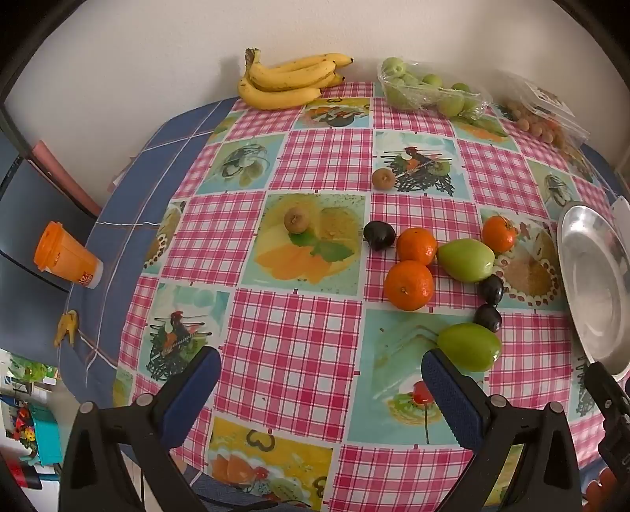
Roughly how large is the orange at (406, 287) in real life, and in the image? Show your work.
True size ≈ 3.8 cm
Endpoints: (391, 303), (426, 267)
Apparent size = √((426 - 391)² + (303 - 267)²) = 50 px
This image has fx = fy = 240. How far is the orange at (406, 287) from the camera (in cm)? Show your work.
Distance from the camera = focal length × true size / apparent size = 240 × 3.8 / 50 = 18.2 cm
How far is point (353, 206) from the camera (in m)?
0.245
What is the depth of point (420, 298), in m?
0.169
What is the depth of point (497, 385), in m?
0.152
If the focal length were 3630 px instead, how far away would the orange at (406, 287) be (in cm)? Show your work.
Distance from the camera = focal length × true size / apparent size = 3630 × 3.8 / 50 = 275.9 cm
